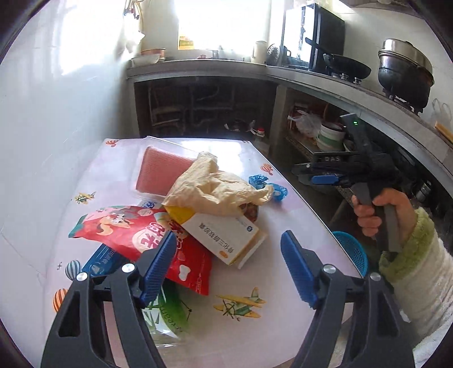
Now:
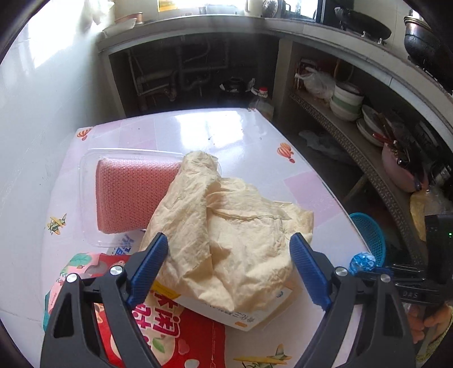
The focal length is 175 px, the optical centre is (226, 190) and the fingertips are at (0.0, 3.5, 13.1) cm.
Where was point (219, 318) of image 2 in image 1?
[209, 245]
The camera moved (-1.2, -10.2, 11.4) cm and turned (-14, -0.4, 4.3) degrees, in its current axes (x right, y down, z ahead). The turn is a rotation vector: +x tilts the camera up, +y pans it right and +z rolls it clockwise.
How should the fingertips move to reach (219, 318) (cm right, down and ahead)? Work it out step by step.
Same point in image 1: (209, 245)
Lens distortion: too large to triangulate
Depth by eye: about 12.5 cm
Right of the camera: about -0.6 cm
Down from the camera: about 11.4 cm
Offset = (right, down, depth) - fingertips = (-0.6, 11.4, 12.5) - (0.0, 3.5, 13.1) = (-0.6, 7.9, -0.6) cm
Would closing now pinch that exact spot? no
